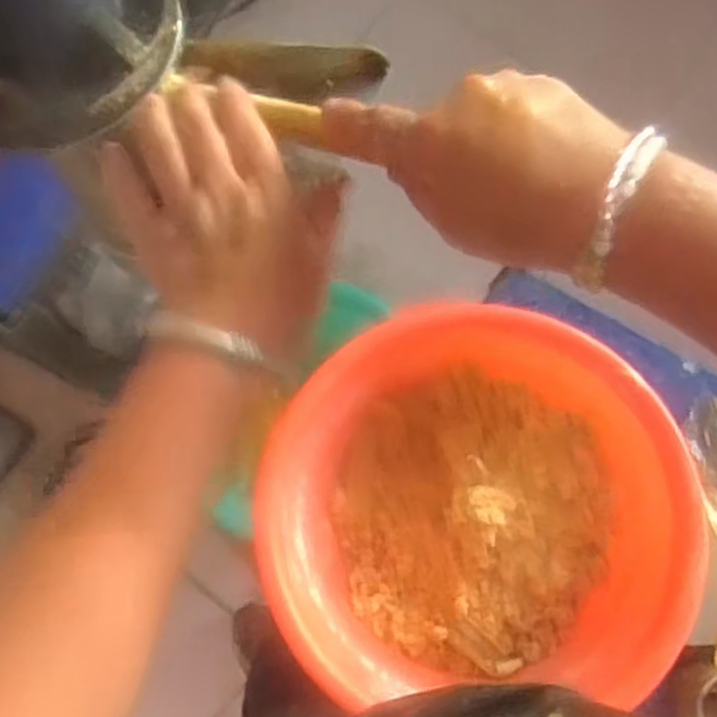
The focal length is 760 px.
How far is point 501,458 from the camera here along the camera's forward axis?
0.87 m

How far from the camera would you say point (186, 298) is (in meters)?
0.35

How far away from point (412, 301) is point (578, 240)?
1.26 meters

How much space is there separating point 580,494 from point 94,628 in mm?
667

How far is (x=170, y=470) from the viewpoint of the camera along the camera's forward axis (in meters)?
0.32

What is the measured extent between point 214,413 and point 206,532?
1048 millimetres

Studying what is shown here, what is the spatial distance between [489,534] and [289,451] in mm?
240

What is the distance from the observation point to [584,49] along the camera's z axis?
2.18 meters

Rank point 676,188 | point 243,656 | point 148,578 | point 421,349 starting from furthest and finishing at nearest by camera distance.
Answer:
point 243,656 > point 421,349 > point 148,578 > point 676,188

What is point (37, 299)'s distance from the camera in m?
0.80

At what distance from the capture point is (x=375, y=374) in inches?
33.30

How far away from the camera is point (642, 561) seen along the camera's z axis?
0.82 meters

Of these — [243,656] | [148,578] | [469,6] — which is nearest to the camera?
[148,578]

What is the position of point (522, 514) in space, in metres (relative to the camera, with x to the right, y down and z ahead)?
(0.181, 0.173, 0.837)

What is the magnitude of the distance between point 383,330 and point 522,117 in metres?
0.53

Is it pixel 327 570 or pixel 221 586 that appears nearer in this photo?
pixel 327 570

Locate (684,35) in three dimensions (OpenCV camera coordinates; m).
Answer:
(0.882, -0.873, 2.068)

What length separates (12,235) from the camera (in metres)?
0.81

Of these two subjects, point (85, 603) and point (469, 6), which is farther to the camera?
point (469, 6)

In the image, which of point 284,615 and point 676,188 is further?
point 284,615

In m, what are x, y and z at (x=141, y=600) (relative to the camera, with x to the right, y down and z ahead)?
(-0.090, 0.100, 0.312)

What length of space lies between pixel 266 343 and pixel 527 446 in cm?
57.8

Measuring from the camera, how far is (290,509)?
789mm
